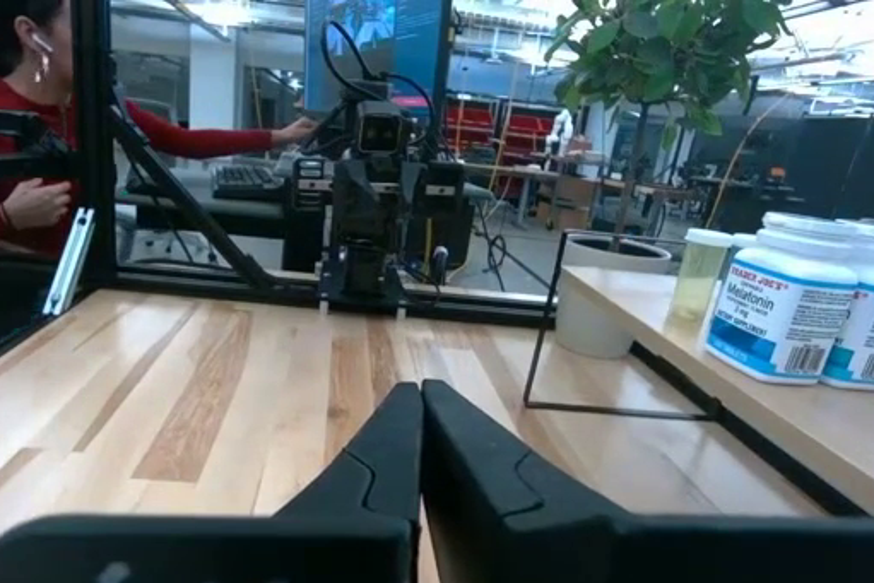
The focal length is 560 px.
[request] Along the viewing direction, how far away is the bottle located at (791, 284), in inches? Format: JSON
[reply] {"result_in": 11.2}
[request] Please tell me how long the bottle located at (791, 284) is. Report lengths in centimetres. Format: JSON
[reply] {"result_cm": 9.1}
